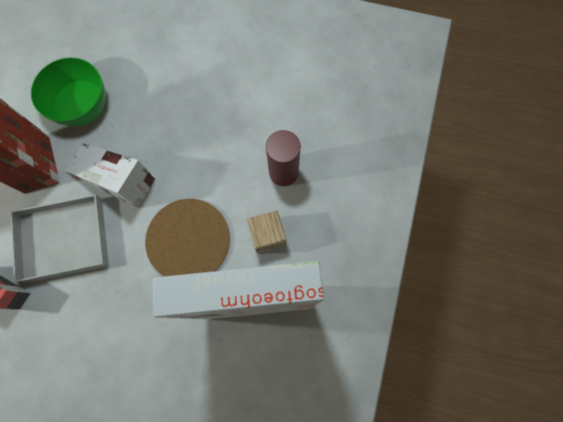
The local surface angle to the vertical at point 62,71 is 17 degrees.
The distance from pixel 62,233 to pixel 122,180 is 12.2 cm.
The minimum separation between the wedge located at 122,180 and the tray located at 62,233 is 1.0 cm.
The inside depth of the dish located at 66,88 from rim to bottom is 3.6 cm.
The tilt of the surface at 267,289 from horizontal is 0 degrees.
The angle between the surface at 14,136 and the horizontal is 90 degrees.
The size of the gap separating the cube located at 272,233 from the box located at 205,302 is 4.3 cm.
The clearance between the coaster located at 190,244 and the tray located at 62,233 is 4.7 cm.
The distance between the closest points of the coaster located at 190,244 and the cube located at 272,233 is 2.5 cm.
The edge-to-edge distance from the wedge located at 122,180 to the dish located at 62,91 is 2.3 cm.
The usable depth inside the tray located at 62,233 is 1.7 cm.
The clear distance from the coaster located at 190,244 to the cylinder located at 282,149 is 7.6 cm.
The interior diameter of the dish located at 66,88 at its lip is 8.7 cm.
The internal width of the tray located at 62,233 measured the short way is 8.3 cm.
